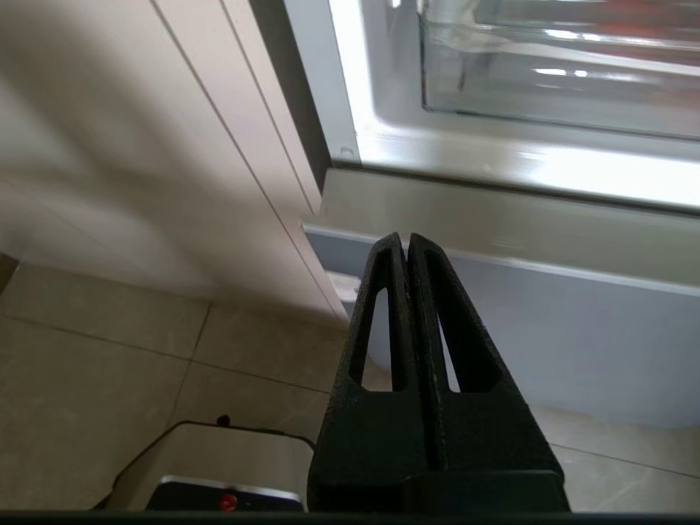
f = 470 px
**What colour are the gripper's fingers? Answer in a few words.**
Black

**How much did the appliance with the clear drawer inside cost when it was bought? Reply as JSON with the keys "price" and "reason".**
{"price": null, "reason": "The photo doesn't show what it cost, so I can't tell."}

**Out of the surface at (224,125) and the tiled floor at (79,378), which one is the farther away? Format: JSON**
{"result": "tiled floor at (79,378)"}

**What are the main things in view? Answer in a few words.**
Gripper, open fridge-like appliance, clear drawer, pale panel, tiled floor

